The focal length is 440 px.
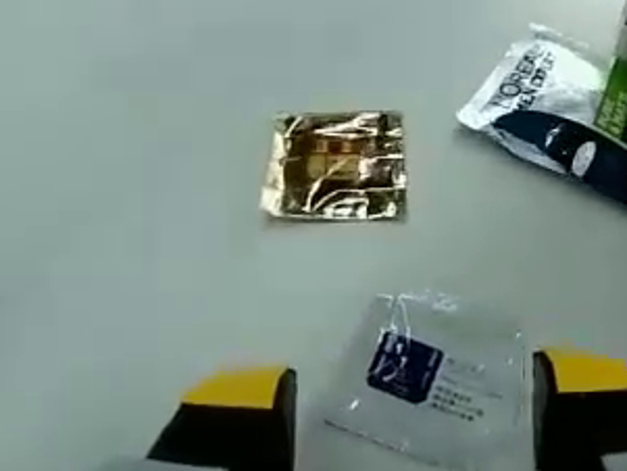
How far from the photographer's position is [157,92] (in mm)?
241

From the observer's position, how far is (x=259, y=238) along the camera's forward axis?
18.6cm

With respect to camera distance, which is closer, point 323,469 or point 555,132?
point 323,469

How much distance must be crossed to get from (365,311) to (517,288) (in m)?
0.06

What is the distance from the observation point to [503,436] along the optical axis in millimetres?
134

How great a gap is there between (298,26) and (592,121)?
189 mm

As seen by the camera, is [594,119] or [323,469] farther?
[594,119]

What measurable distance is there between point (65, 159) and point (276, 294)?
15.2 centimetres

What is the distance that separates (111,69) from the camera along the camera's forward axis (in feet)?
0.86

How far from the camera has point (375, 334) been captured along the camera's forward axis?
0.16 meters

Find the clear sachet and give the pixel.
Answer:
(428, 376)

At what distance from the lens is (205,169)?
0.21 metres

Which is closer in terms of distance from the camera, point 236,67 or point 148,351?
point 148,351

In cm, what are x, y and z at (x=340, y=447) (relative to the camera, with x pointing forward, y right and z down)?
(14.1, 0.6, 7.4)

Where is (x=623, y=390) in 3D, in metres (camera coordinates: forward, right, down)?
(0.076, 0.065, 0.038)

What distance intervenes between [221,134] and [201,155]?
1.6cm

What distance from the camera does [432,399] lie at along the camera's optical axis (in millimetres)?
145

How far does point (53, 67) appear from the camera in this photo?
0.900 feet
